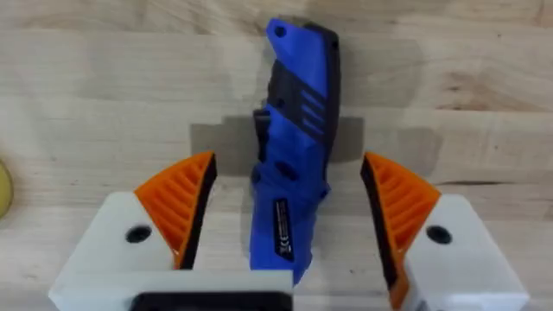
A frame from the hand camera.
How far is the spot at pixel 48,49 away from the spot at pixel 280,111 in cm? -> 17.1
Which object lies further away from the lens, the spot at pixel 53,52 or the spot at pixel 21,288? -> spot at pixel 21,288
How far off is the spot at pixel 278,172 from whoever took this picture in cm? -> 21.5
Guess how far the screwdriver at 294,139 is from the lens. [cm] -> 20.8
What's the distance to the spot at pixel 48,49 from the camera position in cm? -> 22.3
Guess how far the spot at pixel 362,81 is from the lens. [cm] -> 23.3
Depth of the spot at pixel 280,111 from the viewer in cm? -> 20.4
